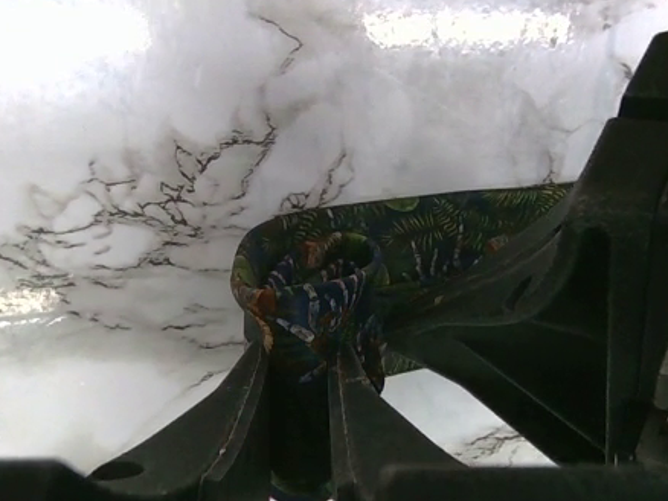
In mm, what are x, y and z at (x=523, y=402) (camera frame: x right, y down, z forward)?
(52, 42, 163)

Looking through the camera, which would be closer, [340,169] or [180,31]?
[180,31]

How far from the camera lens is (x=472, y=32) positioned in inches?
7.71

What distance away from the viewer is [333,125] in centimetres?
19.0

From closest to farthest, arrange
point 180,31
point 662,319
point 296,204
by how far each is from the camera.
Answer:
1. point 662,319
2. point 180,31
3. point 296,204

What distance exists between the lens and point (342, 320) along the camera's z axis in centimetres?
13.2

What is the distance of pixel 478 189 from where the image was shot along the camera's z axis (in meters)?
0.21

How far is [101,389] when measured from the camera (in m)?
0.19

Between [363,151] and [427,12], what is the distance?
0.05m

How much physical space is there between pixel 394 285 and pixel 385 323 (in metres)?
0.01

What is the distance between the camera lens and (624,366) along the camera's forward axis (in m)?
0.10

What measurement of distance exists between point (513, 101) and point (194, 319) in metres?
0.13

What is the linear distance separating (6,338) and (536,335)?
5.95 inches

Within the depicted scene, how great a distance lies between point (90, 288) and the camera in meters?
0.18

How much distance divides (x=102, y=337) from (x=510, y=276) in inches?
4.89

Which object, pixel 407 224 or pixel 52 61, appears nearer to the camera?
pixel 52 61

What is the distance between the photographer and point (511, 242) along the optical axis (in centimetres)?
15.4

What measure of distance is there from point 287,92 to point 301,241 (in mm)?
46

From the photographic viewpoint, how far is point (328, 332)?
0.13 metres

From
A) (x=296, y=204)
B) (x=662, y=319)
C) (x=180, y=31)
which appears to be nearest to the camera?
(x=662, y=319)

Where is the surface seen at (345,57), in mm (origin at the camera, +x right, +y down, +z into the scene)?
(3, -59, 186)

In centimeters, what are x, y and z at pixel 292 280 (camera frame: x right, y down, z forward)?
(-1.1, 0.8, 16.1)

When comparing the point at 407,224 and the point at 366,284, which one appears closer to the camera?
the point at 366,284
